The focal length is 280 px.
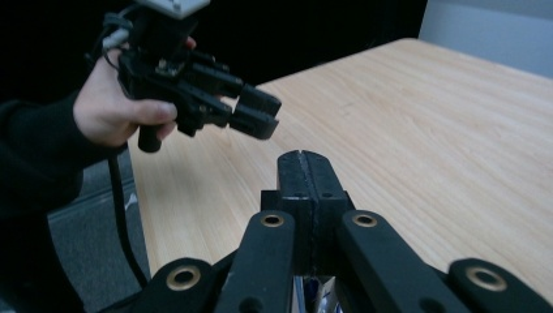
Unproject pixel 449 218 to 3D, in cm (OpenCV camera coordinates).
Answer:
(16.1, 5.8, 26.1)

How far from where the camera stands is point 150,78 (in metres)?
0.222

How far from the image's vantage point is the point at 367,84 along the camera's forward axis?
0.475 meters

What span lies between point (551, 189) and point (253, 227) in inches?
13.35

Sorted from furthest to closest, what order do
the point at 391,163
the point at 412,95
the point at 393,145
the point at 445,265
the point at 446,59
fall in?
the point at 446,59 > the point at 412,95 > the point at 393,145 > the point at 391,163 > the point at 445,265

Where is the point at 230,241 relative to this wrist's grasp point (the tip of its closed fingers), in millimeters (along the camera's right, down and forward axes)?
(-52, 75, 157)

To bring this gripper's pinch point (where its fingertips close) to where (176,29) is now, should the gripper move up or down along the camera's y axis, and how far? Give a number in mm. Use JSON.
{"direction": "up", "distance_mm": 103}

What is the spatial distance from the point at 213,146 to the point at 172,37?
18.9cm

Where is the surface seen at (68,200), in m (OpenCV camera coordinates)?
(-0.220, 0.047, 0.298)

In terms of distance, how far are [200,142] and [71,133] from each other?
0.563 ft

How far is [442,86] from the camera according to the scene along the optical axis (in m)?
0.441

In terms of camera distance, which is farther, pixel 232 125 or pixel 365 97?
pixel 365 97

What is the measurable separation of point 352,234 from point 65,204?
0.336 meters

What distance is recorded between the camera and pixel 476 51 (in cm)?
128.6

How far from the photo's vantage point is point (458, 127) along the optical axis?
14.21 inches

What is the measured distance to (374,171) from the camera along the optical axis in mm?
319

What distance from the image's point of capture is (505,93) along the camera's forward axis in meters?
0.406

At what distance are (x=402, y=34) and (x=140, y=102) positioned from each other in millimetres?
1404

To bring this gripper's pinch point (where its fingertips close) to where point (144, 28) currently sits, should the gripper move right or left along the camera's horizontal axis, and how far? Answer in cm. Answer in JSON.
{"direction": "left", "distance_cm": 10.6}

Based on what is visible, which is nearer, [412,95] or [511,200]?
[511,200]

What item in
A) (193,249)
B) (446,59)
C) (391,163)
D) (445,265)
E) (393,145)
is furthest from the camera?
(446,59)

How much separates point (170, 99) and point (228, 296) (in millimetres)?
208

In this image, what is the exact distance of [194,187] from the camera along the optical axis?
13.09 inches

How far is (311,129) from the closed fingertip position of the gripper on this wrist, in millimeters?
288

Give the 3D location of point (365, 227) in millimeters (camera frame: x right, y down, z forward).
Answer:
(21, 17, 67)

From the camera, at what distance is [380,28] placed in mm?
1238
